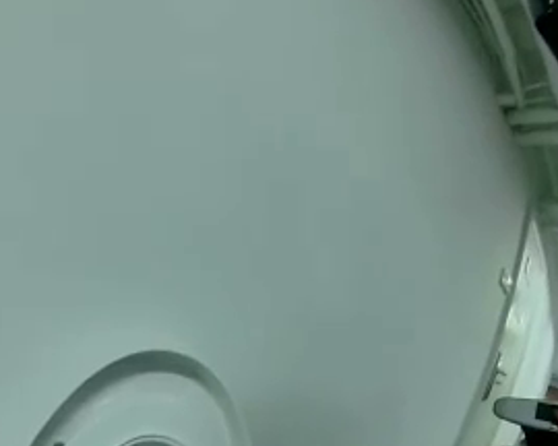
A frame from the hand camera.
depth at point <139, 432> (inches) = 14.4
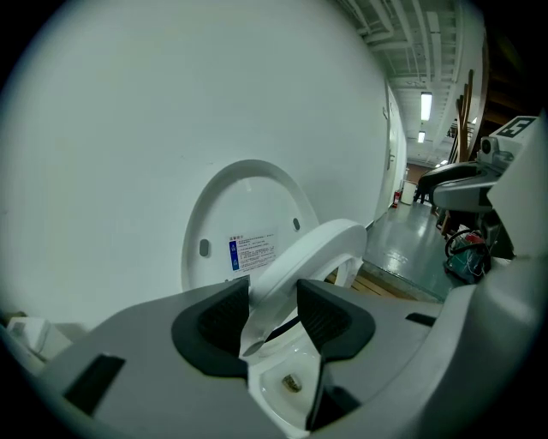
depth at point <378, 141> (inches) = 37.3
